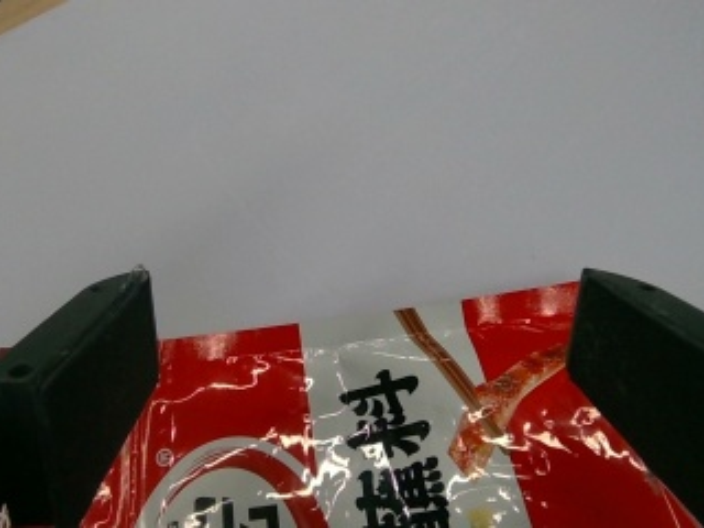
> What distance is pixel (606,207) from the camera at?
Depth: 0.210 metres.
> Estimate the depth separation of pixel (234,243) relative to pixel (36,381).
0.144 metres farther.
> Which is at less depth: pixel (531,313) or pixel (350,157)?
Pixel (531,313) is the nearer one.
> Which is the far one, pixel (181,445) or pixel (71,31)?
The more distant is pixel (71,31).
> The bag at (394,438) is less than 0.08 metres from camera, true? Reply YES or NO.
NO
